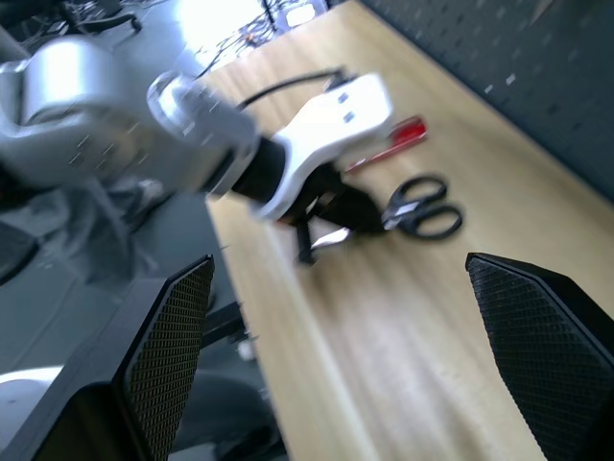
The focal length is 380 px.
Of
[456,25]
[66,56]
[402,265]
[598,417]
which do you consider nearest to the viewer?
[598,417]

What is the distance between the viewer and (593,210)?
281 millimetres

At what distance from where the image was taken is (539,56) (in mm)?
280

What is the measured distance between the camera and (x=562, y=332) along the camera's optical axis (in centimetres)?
6.8

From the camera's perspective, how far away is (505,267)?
0.088m

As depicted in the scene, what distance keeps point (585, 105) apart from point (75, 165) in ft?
1.073

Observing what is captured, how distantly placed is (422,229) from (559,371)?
0.254 metres

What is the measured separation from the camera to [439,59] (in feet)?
1.346

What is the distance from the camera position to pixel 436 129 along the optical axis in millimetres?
366

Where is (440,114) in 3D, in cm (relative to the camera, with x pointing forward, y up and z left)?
(37.4, 11.5, -13.6)

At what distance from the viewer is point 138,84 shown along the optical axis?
198mm

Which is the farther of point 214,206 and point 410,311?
point 214,206

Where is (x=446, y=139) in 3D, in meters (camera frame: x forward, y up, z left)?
(0.356, 0.086, -0.135)

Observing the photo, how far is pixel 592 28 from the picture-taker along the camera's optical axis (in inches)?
9.10

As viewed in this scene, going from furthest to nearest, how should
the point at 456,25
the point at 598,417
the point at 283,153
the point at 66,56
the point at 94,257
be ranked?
the point at 94,257, the point at 456,25, the point at 283,153, the point at 66,56, the point at 598,417

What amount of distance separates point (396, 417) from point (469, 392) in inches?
1.97

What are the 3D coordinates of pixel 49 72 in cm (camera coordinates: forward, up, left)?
(17.8, 7.6, 12.1)

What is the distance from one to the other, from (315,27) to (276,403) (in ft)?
1.596

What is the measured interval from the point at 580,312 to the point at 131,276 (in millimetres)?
1117

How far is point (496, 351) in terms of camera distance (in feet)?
0.300

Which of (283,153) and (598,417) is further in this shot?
(283,153)

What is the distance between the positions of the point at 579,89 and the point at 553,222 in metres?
0.095

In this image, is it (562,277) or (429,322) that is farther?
(429,322)
